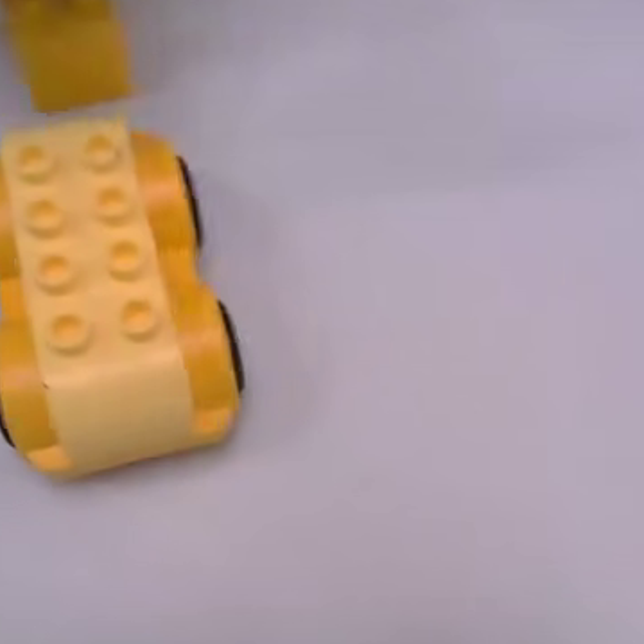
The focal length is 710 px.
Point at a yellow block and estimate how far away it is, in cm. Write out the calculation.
Pixel: (74, 61)
Edge pixels: (11, 46), (119, 19)
Size in the image = sqrt((119 - 11)^2 + (46 - 19)^2) = 111 px
Real size: about 3.3 cm
Depth = focal length * real size / size in the image = 710 * 3.3 / 111 = 21.1 cm
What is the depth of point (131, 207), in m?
0.173
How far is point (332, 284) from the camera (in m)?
0.218
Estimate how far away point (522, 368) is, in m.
0.215
